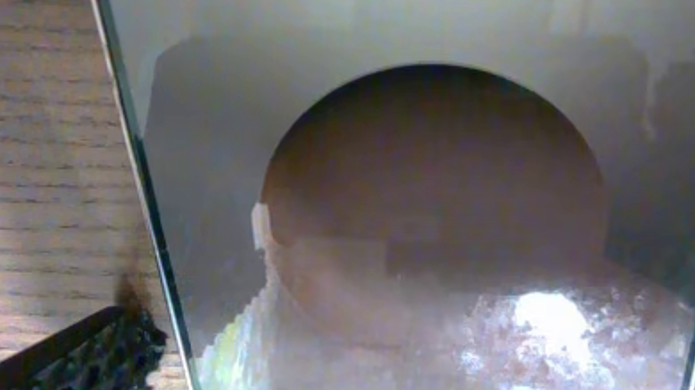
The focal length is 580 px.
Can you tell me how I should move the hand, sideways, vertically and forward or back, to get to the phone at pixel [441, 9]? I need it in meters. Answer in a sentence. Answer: 0.003 m right, 0.055 m up and 0.001 m back to get there.
